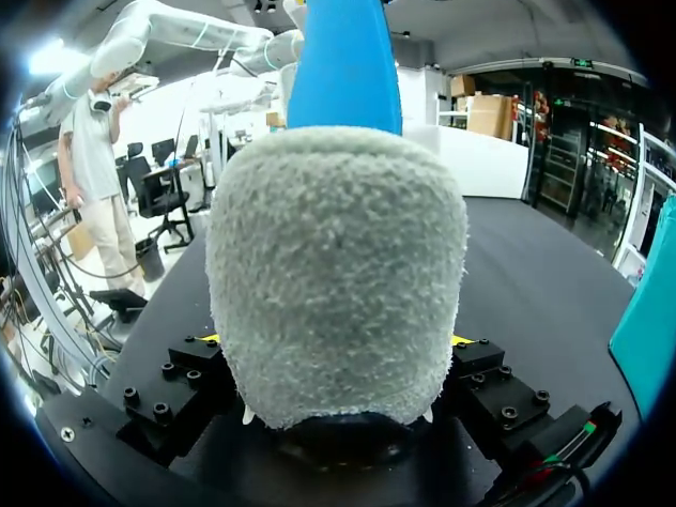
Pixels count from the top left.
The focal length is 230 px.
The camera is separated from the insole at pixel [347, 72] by 51 mm.
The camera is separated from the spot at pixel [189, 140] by 1592 mm.
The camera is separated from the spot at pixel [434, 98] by 3735 mm.
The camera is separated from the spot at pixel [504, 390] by 47 mm.
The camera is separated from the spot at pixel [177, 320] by 141 mm.
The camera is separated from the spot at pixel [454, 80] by 3274 mm.
